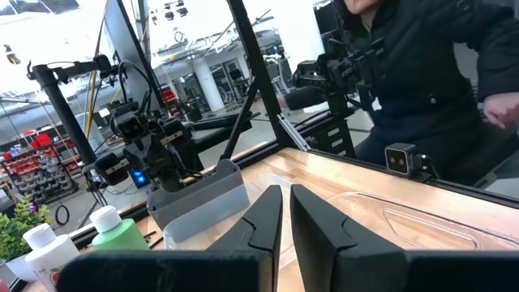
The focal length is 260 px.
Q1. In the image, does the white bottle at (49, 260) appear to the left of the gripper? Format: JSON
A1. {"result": true}

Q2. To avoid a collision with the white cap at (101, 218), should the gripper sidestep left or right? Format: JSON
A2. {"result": "right"}

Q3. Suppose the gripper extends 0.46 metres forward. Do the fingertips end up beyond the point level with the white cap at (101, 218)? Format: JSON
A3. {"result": true}

